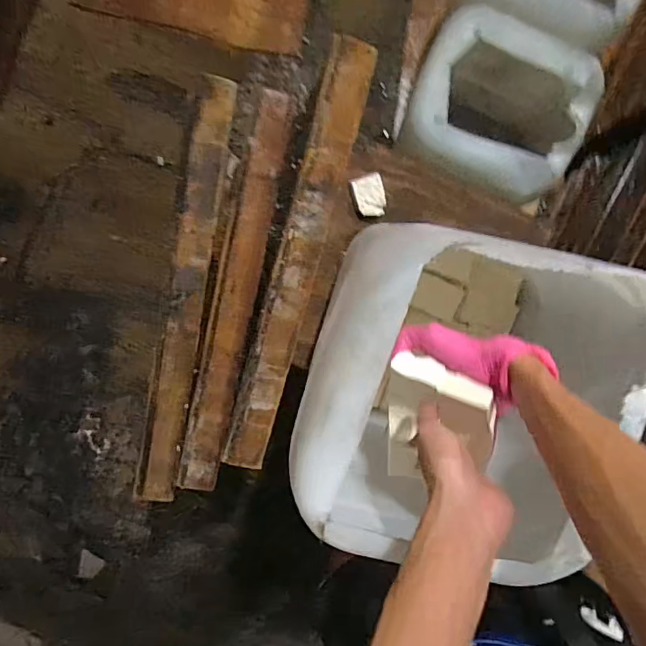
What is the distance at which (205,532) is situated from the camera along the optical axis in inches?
51.76

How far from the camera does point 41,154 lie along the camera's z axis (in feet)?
3.99

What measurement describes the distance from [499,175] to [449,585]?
2.032 ft

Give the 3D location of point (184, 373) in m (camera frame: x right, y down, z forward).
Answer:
(-0.181, 0.066, 0.669)

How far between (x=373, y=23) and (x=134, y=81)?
1.861 feet

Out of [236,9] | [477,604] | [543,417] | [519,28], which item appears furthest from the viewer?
[236,9]

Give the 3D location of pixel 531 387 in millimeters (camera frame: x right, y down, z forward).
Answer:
(154, 48, 376)

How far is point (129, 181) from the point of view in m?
1.26

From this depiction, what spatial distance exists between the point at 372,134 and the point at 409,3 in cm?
32.1

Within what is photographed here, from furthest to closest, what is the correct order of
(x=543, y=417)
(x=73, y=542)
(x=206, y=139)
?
(x=73, y=542), (x=206, y=139), (x=543, y=417)

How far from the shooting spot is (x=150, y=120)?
123.3 centimetres

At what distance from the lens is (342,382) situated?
1.280 feet

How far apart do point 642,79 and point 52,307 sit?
4.401 feet

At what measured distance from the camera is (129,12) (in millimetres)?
1190

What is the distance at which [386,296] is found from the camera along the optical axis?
0.38 metres

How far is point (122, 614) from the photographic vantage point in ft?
4.45

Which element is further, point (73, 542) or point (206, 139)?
point (73, 542)

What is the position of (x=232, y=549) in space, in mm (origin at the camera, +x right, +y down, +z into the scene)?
(-239, 596, 1337)

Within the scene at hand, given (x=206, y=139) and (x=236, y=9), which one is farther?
(x=236, y=9)

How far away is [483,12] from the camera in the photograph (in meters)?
0.74

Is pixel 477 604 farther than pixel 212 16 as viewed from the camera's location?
No

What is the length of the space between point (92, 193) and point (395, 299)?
3.588 feet

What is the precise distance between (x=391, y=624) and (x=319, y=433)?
0.453ft
